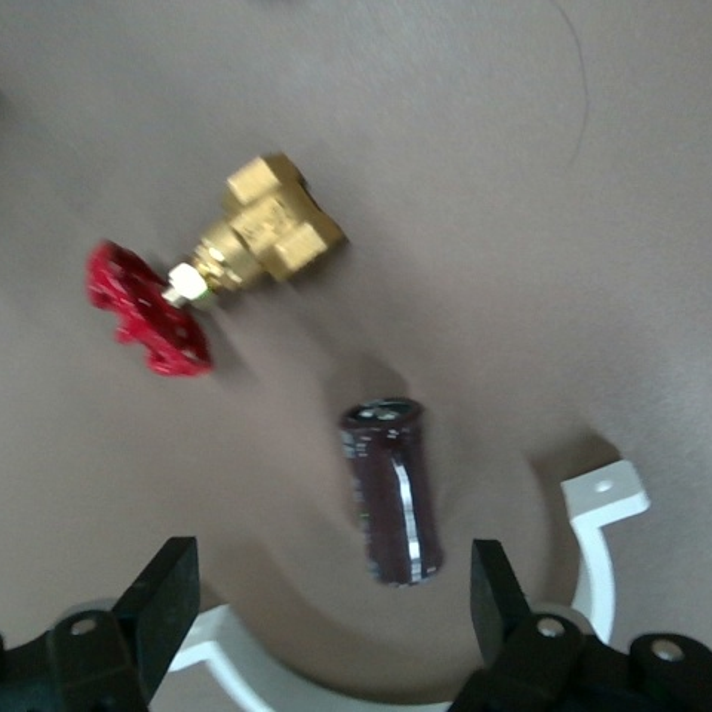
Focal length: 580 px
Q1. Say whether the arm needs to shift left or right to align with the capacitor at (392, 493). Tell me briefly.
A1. Easy: right.

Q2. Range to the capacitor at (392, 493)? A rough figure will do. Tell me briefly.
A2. Somewhere near 20cm.

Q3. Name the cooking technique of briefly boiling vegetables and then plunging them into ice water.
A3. Blanching

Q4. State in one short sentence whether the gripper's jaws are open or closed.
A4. The gripper's jaws are open.

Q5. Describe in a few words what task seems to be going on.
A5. Picking up objects with a gripper

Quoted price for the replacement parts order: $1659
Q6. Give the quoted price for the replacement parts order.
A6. $1659

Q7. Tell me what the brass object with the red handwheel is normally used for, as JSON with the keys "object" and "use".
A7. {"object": "valve", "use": "controlling or shutting off the flow of fluid in a pipe"}

